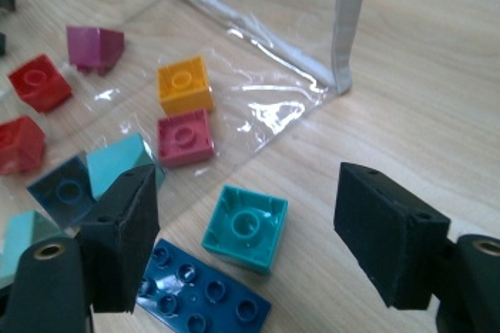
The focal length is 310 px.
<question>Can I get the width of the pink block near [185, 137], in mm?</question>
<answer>32 mm</answer>
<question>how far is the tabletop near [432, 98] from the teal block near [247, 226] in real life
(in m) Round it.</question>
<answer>0.13 m</answer>
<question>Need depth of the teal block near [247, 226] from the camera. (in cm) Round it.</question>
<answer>15 cm</answer>
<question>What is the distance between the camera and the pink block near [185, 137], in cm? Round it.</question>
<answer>19 cm</answer>
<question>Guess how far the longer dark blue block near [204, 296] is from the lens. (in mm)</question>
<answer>140 mm</answer>
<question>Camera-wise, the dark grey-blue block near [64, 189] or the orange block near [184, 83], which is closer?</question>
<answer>the dark grey-blue block</answer>
